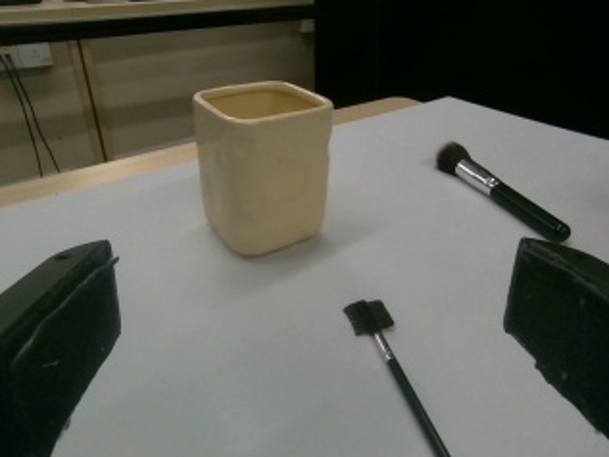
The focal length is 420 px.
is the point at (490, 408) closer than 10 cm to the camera No
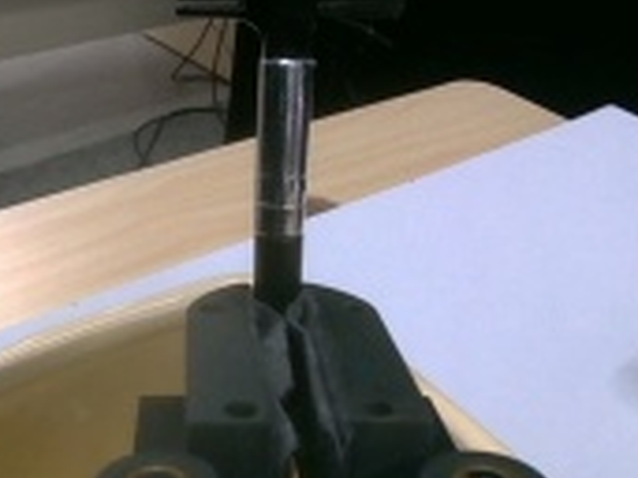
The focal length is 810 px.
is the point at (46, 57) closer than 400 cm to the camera Yes
